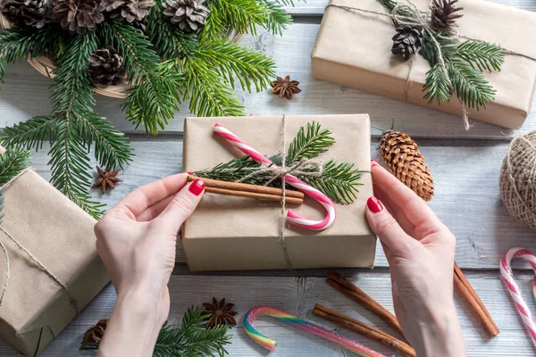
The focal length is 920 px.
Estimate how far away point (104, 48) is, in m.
0.98
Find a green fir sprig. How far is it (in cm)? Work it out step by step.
Position in the image: (298, 150)
Endpoints: (195, 171), (363, 171)
Apparent size = 363 - 195 = 168 px
Actual size ≈ 16.9 cm
Distance = focal length * actual size / apparent size = 920 * 16.9 / 168 = 92.5 cm
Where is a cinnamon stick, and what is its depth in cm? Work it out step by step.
Position in the image: (247, 187)
Endpoints: (188, 178), (304, 195)
Apparent size = sqrt((304 - 188)^2 + (195 - 178)^2) = 117 px
Actual size ≈ 11.7 cm
Distance = focal length * actual size / apparent size = 920 * 11.7 / 117 = 92.0 cm
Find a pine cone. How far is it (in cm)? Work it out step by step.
Position in the image: (406, 162)
Endpoints: (386, 131), (431, 199)
Apparent size = sqrt((431 - 386)^2 + (199 - 131)^2) = 82 px
Actual size ≈ 8.8 cm
Distance = focal length * actual size / apparent size = 920 * 8.8 / 82 = 98.7 cm
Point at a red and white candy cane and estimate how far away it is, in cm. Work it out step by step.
Position in the image: (290, 182)
Endpoints: (215, 124), (331, 224)
Apparent size = sqrt((331 - 215)^2 + (224 - 124)^2) = 153 px
Actual size ≈ 15.2 cm
Distance = focal length * actual size / apparent size = 920 * 15.2 / 153 = 91.4 cm
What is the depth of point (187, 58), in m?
0.98
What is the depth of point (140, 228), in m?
0.89
